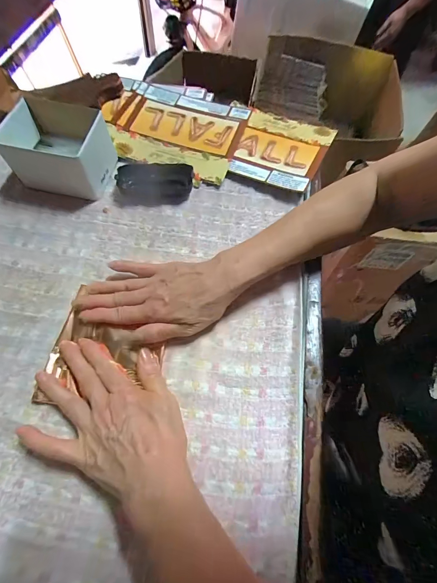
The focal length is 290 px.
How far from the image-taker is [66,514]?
268mm

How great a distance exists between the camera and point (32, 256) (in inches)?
15.09

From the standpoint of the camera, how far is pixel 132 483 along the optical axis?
0.768 ft

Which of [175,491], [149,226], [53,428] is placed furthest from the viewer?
[149,226]

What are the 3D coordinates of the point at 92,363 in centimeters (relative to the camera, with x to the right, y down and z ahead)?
(-13.8, 7.8, 31.7)

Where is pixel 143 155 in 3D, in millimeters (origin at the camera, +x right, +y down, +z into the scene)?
(-118, -215, 458)

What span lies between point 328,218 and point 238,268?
112mm

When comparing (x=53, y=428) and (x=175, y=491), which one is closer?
(x=175, y=491)

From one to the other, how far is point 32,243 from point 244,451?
0.371 metres

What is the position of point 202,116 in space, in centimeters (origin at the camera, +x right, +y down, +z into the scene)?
(-2.7, -29.2, 48.5)

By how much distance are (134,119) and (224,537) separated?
21.67 inches

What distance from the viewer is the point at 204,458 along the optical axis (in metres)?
0.290

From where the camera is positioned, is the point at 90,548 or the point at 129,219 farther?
the point at 129,219

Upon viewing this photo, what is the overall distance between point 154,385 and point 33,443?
119 millimetres

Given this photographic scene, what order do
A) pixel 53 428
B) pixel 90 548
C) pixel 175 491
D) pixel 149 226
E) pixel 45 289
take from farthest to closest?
pixel 149 226 → pixel 45 289 → pixel 53 428 → pixel 90 548 → pixel 175 491

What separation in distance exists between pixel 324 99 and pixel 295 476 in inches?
52.37

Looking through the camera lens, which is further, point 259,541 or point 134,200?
point 134,200

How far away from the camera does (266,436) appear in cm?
29.9

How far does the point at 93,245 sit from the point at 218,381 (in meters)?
0.247

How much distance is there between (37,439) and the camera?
0.270m

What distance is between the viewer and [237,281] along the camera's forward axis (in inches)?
12.37

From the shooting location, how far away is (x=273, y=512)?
0.267 meters

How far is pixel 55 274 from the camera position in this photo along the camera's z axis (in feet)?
1.226
